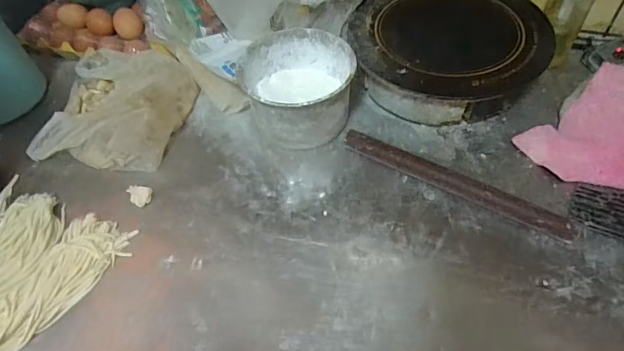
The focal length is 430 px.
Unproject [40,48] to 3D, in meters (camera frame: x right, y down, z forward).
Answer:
(-0.459, -0.214, 0.734)

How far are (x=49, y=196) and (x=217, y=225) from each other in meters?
0.23

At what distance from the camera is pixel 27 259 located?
1.686 ft

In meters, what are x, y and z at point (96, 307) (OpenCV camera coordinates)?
(-0.244, 0.150, 0.492)

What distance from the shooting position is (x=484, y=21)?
23.54 inches

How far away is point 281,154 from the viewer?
23.79 inches

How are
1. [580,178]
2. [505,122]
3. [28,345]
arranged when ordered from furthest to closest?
[505,122], [580,178], [28,345]

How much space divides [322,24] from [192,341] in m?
0.48

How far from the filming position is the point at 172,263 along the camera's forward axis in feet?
1.70

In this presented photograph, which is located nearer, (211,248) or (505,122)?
(211,248)

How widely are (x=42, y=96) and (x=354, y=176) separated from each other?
51.8 cm

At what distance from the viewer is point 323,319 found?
0.47 meters

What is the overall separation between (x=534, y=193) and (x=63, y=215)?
59.6cm

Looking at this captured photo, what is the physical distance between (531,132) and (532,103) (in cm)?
8.1

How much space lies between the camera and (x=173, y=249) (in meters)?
0.53

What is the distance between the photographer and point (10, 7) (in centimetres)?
77.7

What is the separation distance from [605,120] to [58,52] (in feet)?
2.72

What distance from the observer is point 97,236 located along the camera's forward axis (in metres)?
0.53

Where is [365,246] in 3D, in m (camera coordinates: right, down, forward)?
(0.064, 0.084, 0.515)

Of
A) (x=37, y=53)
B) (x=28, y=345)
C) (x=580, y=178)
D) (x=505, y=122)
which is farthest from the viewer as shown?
(x=37, y=53)

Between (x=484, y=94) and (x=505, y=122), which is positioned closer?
(x=484, y=94)

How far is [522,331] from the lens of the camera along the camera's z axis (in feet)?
1.46
